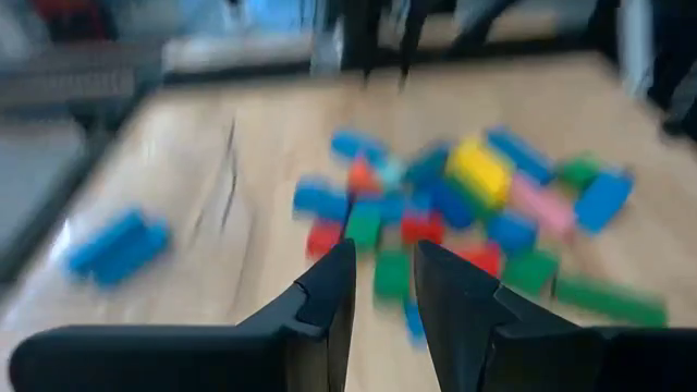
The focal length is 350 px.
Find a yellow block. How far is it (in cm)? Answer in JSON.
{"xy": [477, 167], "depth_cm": 37.7}
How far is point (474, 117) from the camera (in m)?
0.464
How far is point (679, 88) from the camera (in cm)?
46.1
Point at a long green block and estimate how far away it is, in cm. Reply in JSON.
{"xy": [596, 295], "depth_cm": 27.0}
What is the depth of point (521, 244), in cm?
29.8
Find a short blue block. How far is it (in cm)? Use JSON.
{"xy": [512, 228], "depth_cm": 31.3}
